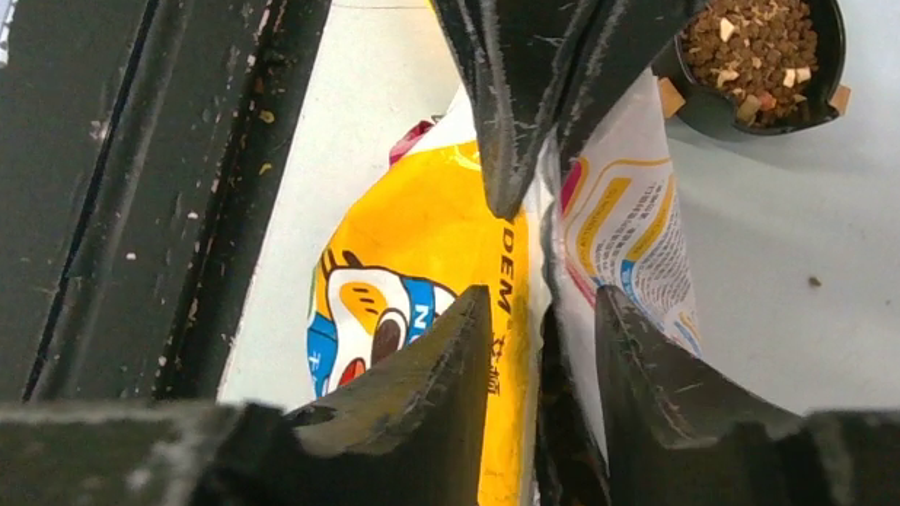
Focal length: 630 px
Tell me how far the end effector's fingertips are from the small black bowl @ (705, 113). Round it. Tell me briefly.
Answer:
28 cm from the fingertips.
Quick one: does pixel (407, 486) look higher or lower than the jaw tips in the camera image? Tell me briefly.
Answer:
Pixel (407, 486) is lower in the camera image.
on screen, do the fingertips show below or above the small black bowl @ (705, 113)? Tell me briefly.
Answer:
In the image, the fingertips are below the small black bowl @ (705, 113).
